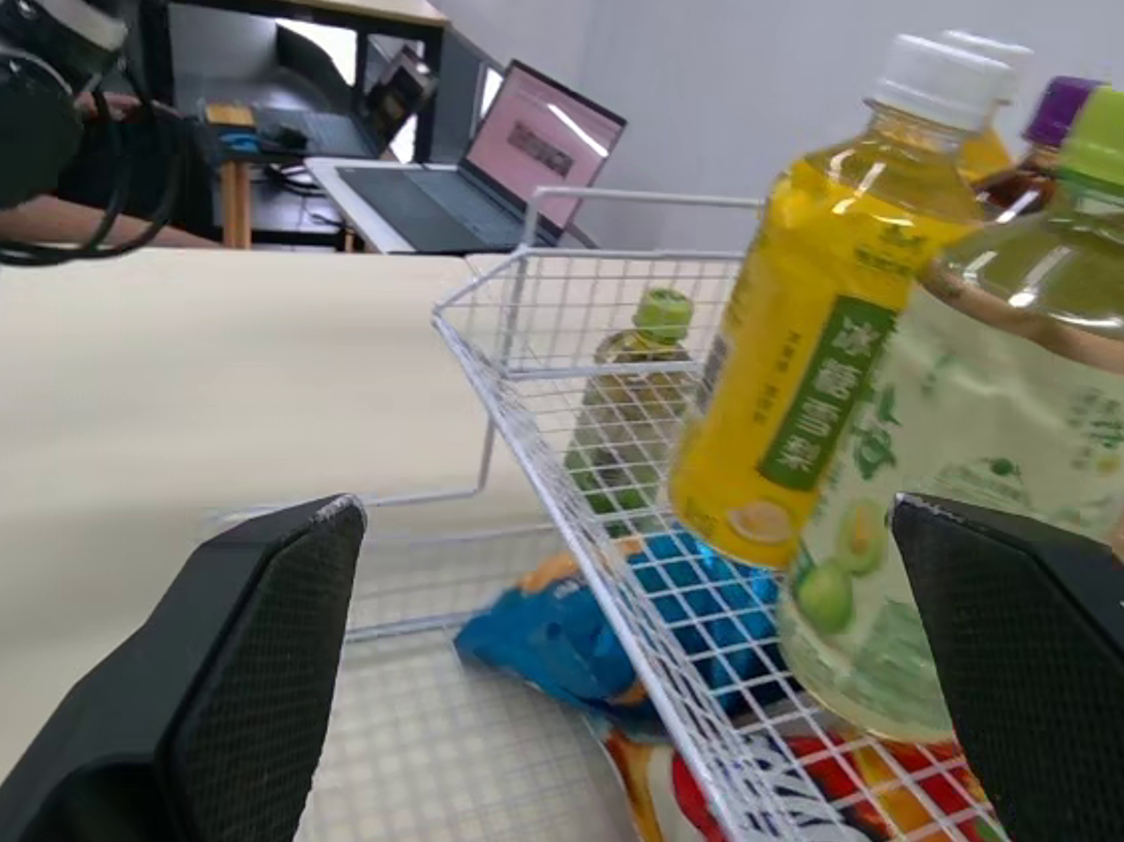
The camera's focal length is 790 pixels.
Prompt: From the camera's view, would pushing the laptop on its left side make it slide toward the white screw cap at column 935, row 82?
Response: yes

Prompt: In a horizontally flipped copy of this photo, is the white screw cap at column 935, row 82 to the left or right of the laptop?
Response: left

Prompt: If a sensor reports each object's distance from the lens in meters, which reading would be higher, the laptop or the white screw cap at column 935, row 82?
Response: the laptop

